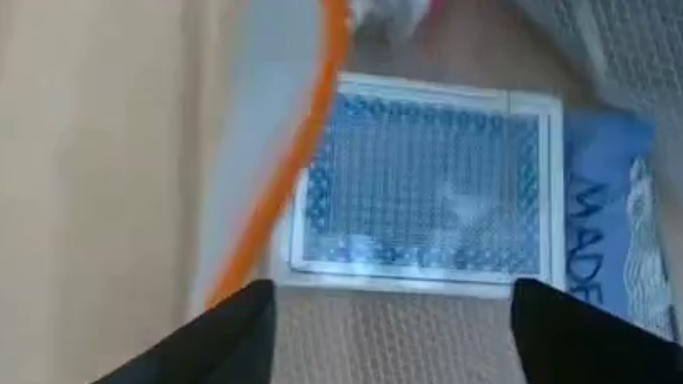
In the left-right direction, the blue patterned box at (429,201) is displaced from the claw by 20 mm right.
